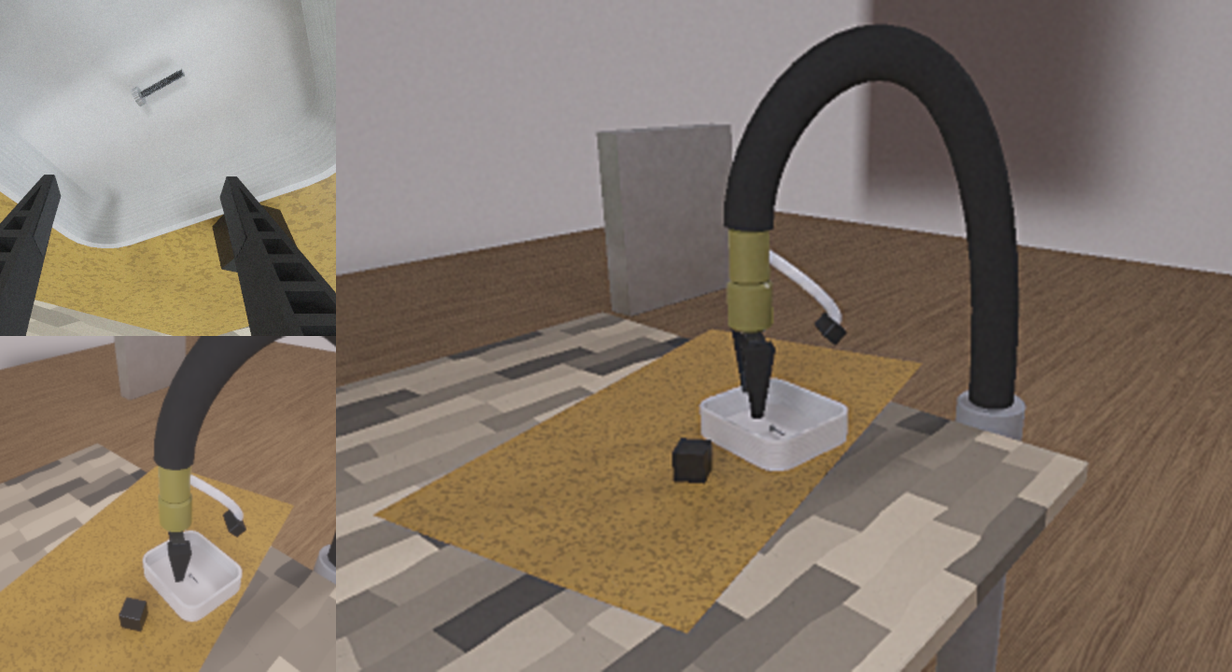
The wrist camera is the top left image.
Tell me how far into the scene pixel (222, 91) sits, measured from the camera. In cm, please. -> Around 14.0 cm.
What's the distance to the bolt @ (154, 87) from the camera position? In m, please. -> That's 0.129 m.
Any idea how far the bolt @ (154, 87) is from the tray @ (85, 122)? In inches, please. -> Around 1.8 in, point to point.
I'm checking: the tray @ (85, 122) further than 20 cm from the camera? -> No
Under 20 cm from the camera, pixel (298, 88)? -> Yes
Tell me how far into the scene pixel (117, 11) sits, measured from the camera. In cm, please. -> 11.1 cm.
